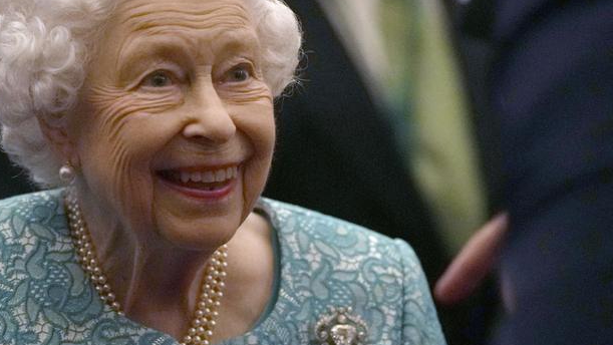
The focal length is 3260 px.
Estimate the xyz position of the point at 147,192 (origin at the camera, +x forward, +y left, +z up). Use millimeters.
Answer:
(4973, 242, -30)

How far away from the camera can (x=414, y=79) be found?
6.89m

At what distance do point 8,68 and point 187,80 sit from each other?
12.4 inches

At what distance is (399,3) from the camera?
701 centimetres

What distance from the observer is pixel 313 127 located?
6516 mm

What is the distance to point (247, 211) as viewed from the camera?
511 cm

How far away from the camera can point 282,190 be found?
647cm

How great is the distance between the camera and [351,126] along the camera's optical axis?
657 centimetres

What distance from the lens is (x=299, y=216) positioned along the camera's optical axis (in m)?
5.57

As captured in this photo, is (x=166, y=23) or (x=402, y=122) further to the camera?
(x=402, y=122)

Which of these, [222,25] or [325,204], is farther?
[325,204]

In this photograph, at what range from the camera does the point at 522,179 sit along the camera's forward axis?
300 centimetres

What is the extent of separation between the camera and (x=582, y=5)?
9.53ft

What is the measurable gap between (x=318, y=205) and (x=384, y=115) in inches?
11.7

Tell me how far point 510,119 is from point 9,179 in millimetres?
3074

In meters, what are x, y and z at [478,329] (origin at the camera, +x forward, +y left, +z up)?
(6.87, -0.36, -0.33)

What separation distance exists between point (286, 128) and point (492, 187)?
641 millimetres

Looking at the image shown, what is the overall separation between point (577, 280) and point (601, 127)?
140 mm

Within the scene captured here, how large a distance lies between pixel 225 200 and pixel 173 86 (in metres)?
0.20

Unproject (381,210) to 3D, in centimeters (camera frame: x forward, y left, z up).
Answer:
(663, -15, -8)

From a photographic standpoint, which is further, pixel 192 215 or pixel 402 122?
pixel 402 122
